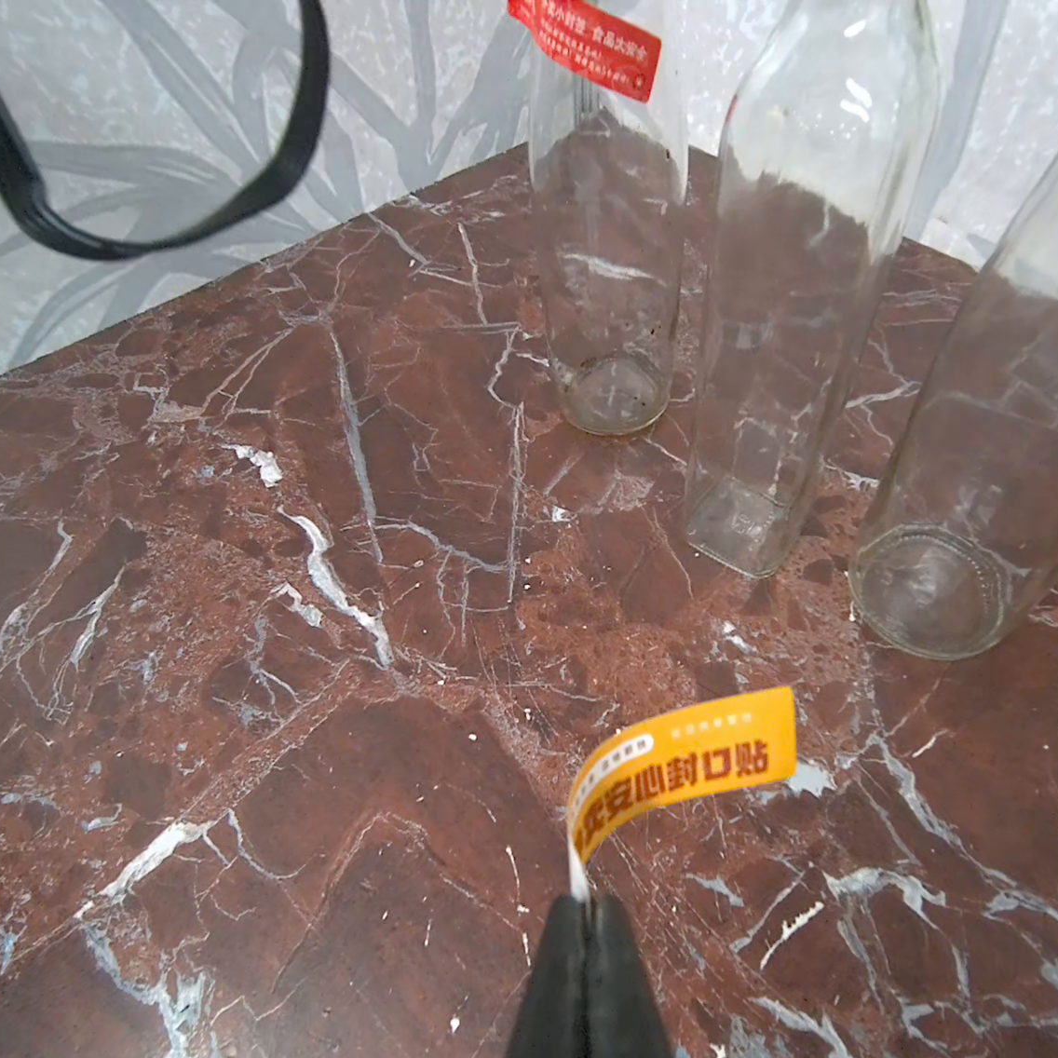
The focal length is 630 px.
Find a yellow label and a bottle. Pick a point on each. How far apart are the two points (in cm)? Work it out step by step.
Yellow label: at (648, 766), depth ≈ 11.8 cm
Bottle: at (835, 102), depth ≈ 16.9 cm
Difference across the image ≈ 16.1 cm
Depth difference = 16.9 − 11.8 = 5.1 cm
Distance = √(difference across the image² + depth difference²) = √(16.1² + 5.1²) = 16.9 cm
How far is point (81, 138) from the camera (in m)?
0.460
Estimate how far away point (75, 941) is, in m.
0.242
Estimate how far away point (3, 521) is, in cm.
36.9
